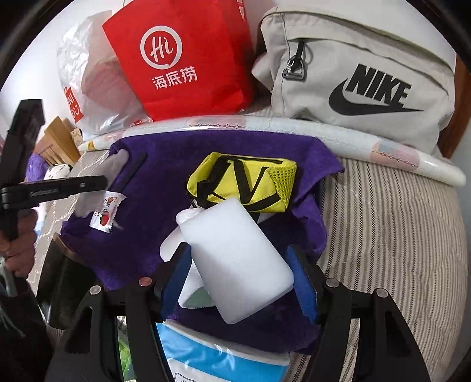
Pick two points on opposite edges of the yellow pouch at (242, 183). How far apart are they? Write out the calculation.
Real size ≈ 10.0 cm
Edges: (189, 178), (292, 188)
Size in the image = √((292 − 189)² + (188 − 178)²) = 103 px
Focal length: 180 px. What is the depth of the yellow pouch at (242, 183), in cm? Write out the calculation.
Distance from the camera = focal length × real size / size in the image = 180 × 10.0 / 103 = 17.5 cm
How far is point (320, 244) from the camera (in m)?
0.115
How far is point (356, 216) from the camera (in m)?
0.168
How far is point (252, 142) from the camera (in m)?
0.207
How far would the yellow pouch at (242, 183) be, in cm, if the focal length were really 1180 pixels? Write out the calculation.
Distance from the camera = focal length × real size / size in the image = 1180 × 10.0 / 103 = 114.6 cm
